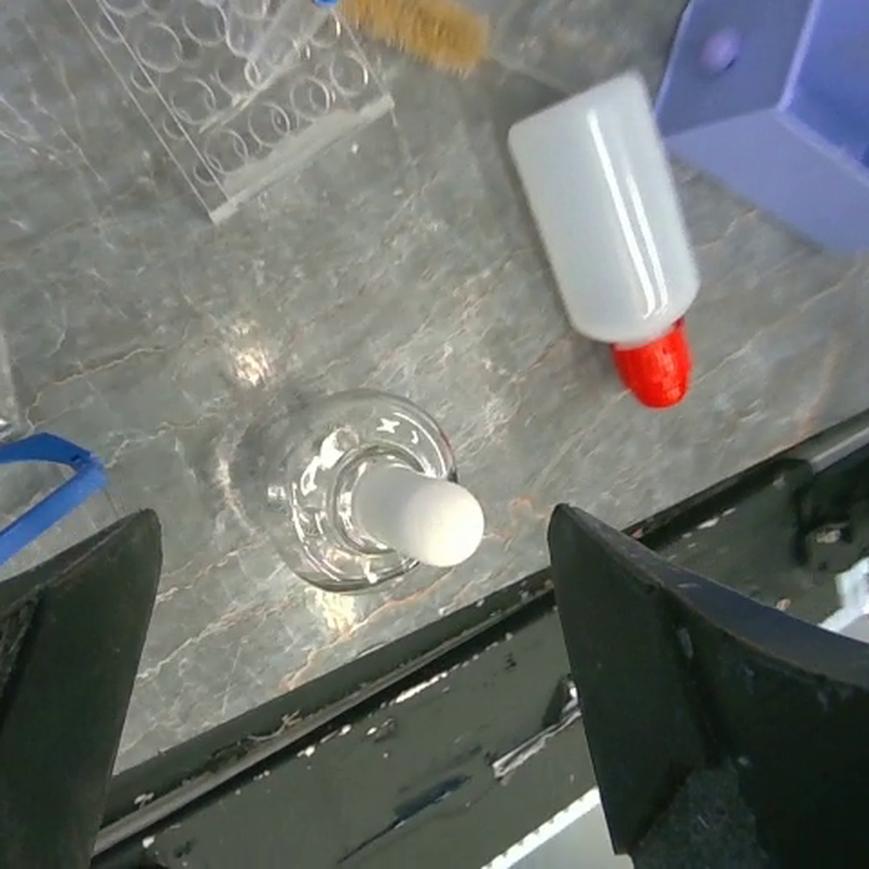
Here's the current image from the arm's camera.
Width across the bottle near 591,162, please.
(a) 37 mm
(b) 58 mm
b
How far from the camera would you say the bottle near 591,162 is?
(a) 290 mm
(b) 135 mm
a
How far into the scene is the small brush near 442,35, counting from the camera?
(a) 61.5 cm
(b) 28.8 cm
b
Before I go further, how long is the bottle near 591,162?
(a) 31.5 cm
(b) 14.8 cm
b
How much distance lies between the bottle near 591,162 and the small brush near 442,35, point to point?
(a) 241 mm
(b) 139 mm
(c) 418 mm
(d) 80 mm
d
